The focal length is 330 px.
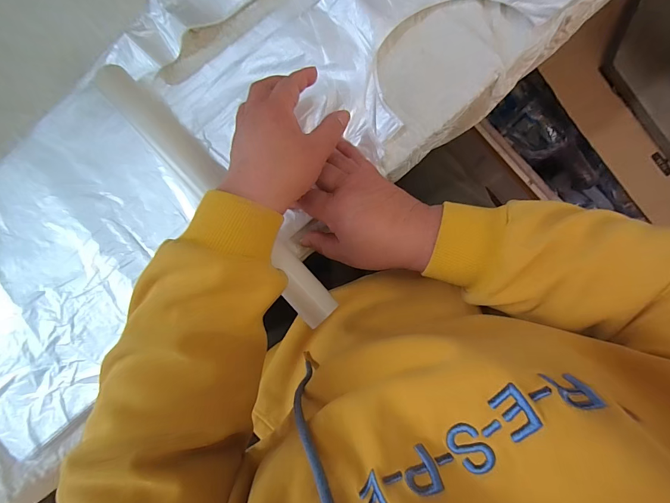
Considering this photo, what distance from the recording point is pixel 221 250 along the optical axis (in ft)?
0.750

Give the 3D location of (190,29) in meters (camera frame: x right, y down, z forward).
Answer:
(-0.161, -0.247, 0.380)

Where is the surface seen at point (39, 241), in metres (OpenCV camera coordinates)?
(-0.347, -0.012, 0.388)

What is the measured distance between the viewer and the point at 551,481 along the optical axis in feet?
0.471

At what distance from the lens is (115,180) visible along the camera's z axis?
1.262 feet

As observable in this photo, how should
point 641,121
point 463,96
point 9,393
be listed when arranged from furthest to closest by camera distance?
point 641,121, point 9,393, point 463,96

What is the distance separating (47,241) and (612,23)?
0.879m

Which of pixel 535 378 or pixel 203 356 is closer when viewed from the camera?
pixel 535 378

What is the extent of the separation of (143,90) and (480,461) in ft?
1.481

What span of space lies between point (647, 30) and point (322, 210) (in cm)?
63.1

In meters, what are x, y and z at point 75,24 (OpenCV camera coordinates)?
(-0.310, -0.271, 0.406)

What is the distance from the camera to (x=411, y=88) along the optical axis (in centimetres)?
35.6

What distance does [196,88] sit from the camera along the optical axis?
0.380 m

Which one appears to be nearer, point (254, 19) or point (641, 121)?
point (254, 19)

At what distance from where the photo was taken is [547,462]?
0.147 meters

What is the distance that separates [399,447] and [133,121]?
0.392 m

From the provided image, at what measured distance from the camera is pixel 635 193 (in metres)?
0.578

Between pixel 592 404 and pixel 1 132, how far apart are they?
62.9cm

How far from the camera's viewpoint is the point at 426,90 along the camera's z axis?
35.4 centimetres

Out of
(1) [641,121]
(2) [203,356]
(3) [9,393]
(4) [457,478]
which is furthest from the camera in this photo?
(1) [641,121]

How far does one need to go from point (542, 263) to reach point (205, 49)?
16.03 inches

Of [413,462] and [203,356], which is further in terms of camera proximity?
[203,356]

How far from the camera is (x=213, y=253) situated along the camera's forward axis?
0.227 m
